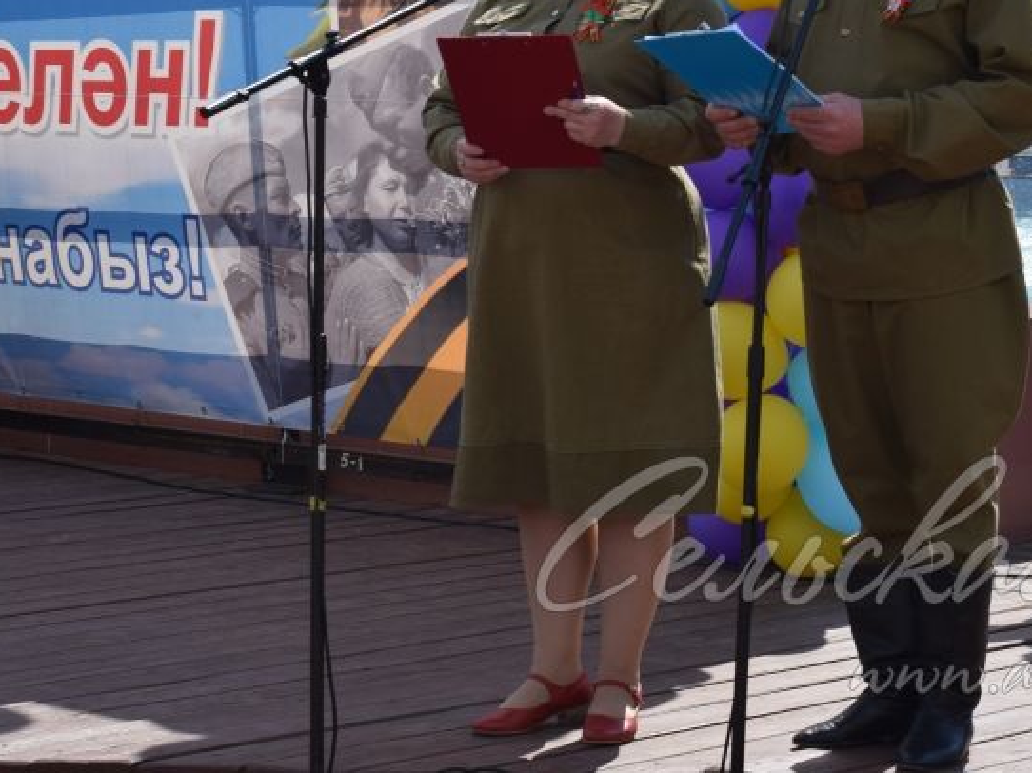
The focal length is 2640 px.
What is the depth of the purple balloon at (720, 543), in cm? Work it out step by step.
Edge pixels: (686, 532), (746, 532)
Physical span: about 13.5 cm
Span in pixels = 746 - 686 = 60 px
Depth = focal length * physical span / span in pixels = 2640 * 13.5 / 60 = 594.0 cm
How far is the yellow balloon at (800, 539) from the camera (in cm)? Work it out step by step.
Edge pixels: (771, 515), (832, 571)
Physical span: about 18.2 cm
Span in pixels = sqrt((832 - 771)^2 + (571 - 515)^2) = 83 px
Depth = focal length * physical span / span in pixels = 2640 * 18.2 / 83 = 578.9 cm
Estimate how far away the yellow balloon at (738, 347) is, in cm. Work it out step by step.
Edge pixels: (735, 300), (735, 401)
Physical span: about 21.6 cm
Span in pixels = 401 - 300 = 101 px
Depth = focal length * physical span / span in pixels = 2640 * 21.6 / 101 = 564.6 cm
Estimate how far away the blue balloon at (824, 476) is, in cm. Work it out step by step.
Edge pixels: (810, 430), (851, 535)
Physical span: about 24.4 cm
Span in pixels = sqrt((851 - 810)^2 + (535 - 430)^2) = 113 px
Depth = focal length * physical span / span in pixels = 2640 * 24.4 / 113 = 570.1 cm
